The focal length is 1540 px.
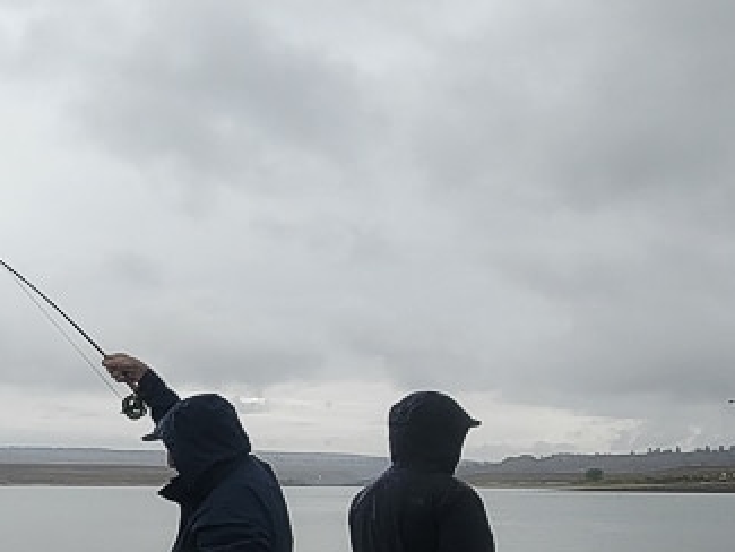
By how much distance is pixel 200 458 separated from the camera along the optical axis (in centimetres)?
571

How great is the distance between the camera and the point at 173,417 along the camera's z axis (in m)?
5.79

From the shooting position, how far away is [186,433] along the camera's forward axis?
5717 millimetres

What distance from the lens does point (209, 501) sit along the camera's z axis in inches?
223
